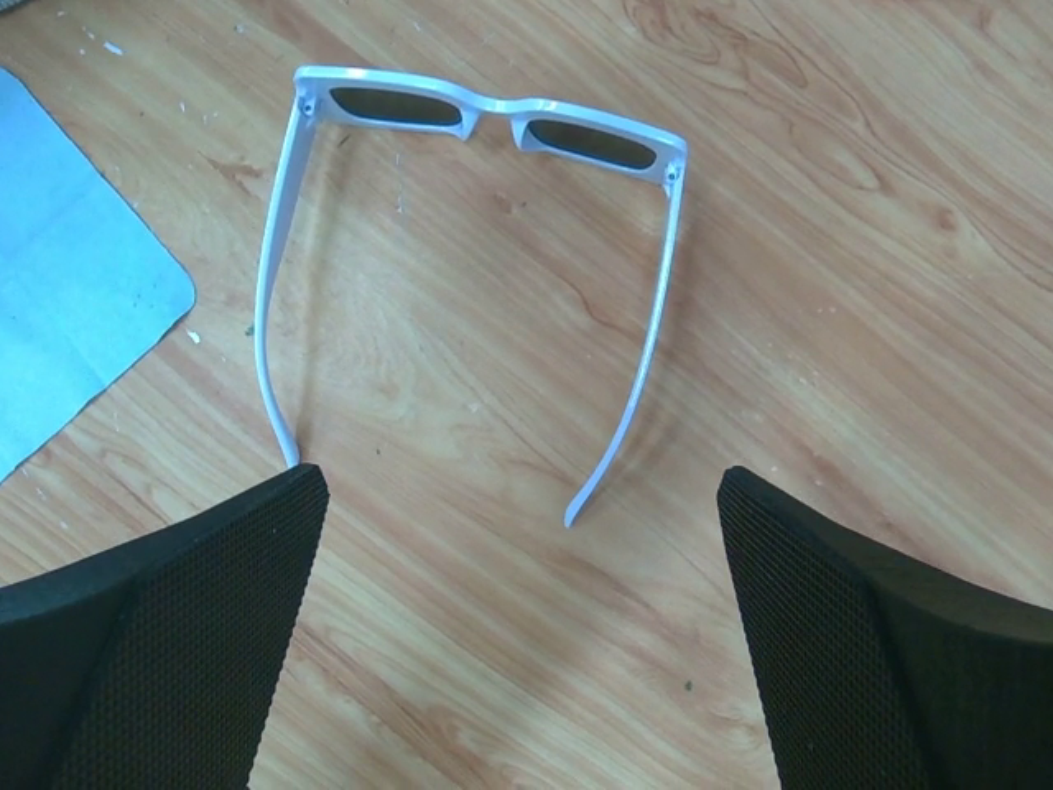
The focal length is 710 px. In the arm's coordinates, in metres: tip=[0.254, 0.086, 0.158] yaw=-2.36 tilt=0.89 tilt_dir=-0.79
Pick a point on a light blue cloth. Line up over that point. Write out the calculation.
Light blue cloth: pixel (22, 287)
Where the gripper would land: (530, 445)
Error right in the picture ≈ -0.216 m
Error up in the picture ≈ 0.065 m
Picture right, in the arm's axes = (cos(yaw), sin(yaw)) = (cos(-2.36), sin(-2.36)) = (-0.710, -0.704)
Picture up, in the arm's axes = (-sin(yaw), cos(yaw)) = (0.704, -0.710)
Move = error right × picture right + error up × picture up = -0.216 × (-0.710, -0.704) + 0.065 × (0.704, -0.710) = (0.199, 0.106) m
Goal = tip + move = (0.254, 0.086) + (0.199, 0.106) = (0.453, 0.192) m
Distance to move = √(0.199² + 0.106²) = 0.225 m
Lined up already (within 0.02 m)? 0.225 ≥ 0.02, so no
